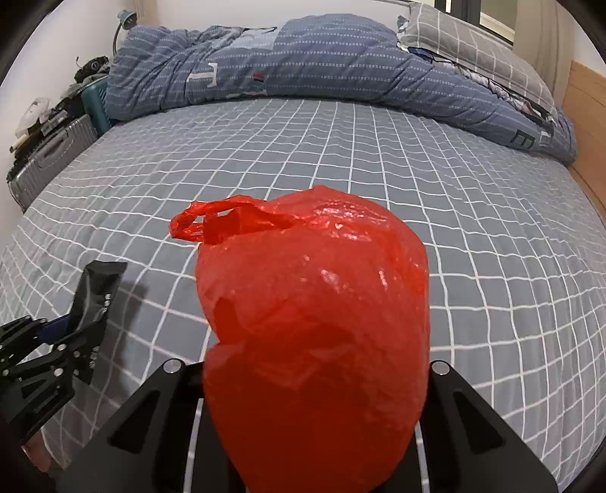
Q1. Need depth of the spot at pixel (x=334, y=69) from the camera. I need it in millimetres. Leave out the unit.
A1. 500

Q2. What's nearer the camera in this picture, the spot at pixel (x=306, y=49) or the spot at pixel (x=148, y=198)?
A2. spot at pixel (x=148, y=198)

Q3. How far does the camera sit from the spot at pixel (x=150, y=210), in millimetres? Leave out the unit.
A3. 267

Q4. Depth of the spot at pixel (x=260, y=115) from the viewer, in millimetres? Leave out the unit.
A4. 519

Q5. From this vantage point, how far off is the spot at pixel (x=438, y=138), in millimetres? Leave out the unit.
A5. 462

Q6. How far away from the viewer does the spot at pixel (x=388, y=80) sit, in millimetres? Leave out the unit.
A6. 497

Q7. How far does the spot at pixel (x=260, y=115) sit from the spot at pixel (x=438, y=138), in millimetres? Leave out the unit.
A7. 448

